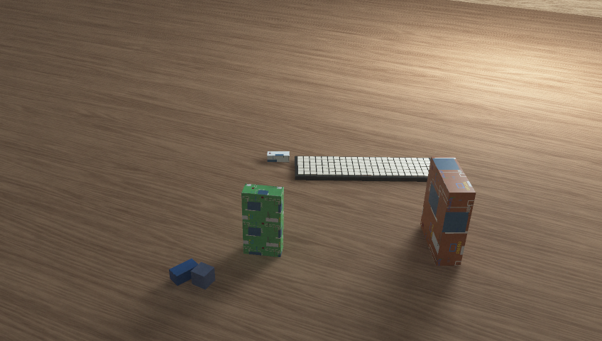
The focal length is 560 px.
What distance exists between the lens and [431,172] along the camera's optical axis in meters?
1.371

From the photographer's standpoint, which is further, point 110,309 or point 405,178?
point 405,178

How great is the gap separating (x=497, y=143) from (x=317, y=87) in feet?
2.550

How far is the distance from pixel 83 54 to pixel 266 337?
1976 mm

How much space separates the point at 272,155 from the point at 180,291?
0.624 meters

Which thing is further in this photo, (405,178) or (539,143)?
(539,143)

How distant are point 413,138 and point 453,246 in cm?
68.7

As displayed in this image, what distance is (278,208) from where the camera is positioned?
1.274m

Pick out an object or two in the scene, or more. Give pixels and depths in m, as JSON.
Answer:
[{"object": "box", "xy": [446, 210], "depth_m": 1.252}, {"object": "keyboard", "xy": [361, 168], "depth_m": 1.698}]

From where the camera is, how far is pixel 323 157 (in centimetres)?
175.4

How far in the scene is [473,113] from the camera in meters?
2.124

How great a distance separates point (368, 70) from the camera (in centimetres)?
251.0

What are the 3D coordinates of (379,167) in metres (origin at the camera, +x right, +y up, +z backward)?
(0.241, 0.010, -1.707)

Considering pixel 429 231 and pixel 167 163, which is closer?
pixel 429 231

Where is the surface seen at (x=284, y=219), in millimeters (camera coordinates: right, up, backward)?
(-45, -130, -1485)

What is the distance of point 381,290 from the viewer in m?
1.250

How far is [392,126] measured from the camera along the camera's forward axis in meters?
2.007

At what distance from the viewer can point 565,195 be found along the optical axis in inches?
63.84
